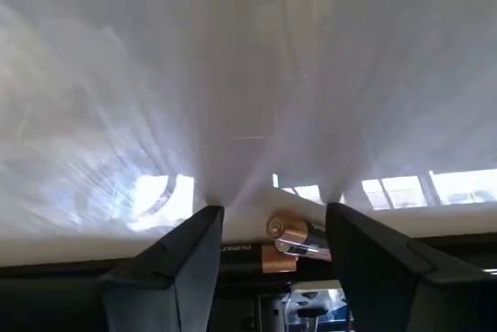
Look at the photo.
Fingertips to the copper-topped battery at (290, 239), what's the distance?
0.4 inches
